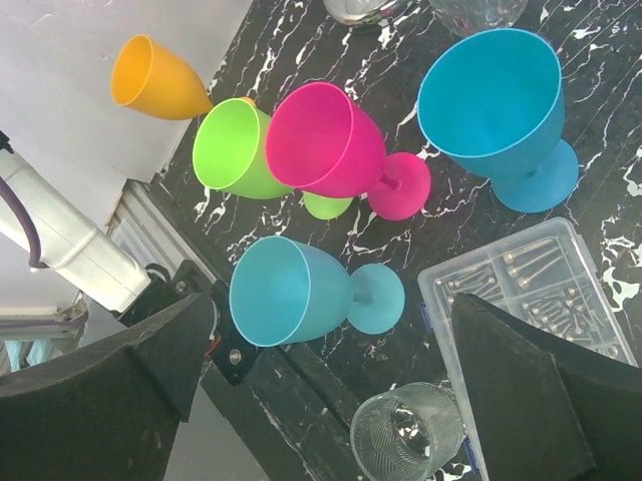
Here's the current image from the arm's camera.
Comparing the orange goblet located at (156, 81) with the spot at pixel (500, 320), the object at greater depth is the orange goblet located at (156, 81).
The spot at pixel (336, 53) sits 21.5 inches from the camera.
Of the spot at pixel (201, 90) and the spot at pixel (513, 66), the one farther from the camera is the spot at pixel (201, 90).
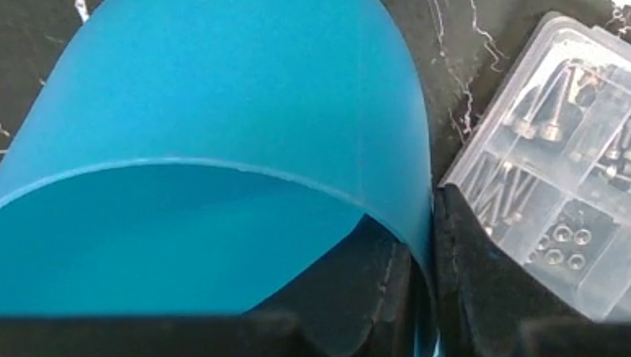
Comparing the spot at pixel (211, 111) with the spot at pixel (273, 284), the object at greater depth is the spot at pixel (273, 284).
The spot at pixel (569, 165) sits 11.9 inches from the camera.
Of the spot at pixel (15, 74) and the spot at pixel (592, 70), the one farther from the camera is the spot at pixel (15, 74).
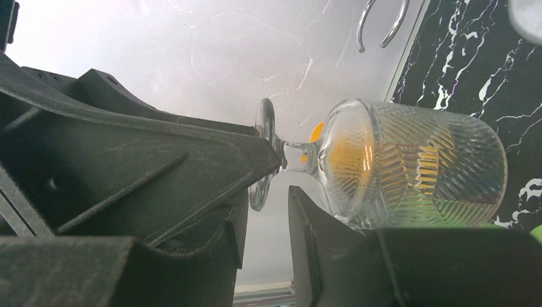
Comparing the stem located at (299, 157) with the spot at pixel (42, 95), the object at greater depth is the stem located at (299, 157).
The spot at pixel (32, 100) sits 3.5 inches from the camera.
Of the spot at pixel (40, 203) and the spot at pixel (207, 100), the one farther from the camera is the spot at pixel (207, 100).
